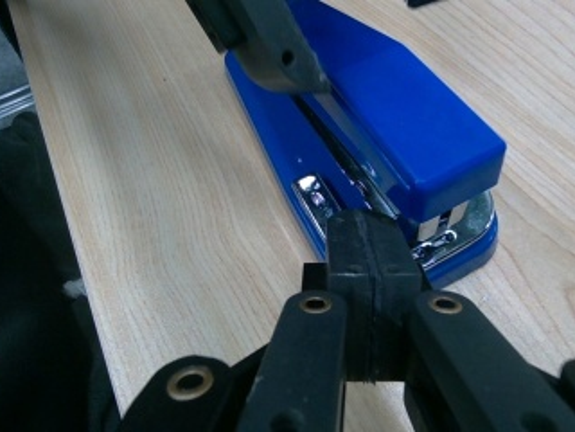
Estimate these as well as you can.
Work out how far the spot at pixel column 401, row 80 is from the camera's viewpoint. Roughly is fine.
~90 mm
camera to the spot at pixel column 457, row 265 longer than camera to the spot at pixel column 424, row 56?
No
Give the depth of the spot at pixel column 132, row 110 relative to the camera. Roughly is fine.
~182 mm
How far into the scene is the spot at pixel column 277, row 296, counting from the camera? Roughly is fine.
~127 mm
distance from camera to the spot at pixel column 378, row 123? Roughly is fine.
~84 mm
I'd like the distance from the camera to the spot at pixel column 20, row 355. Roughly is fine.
~160 mm
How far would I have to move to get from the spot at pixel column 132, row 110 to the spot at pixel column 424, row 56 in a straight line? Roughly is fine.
~134 mm
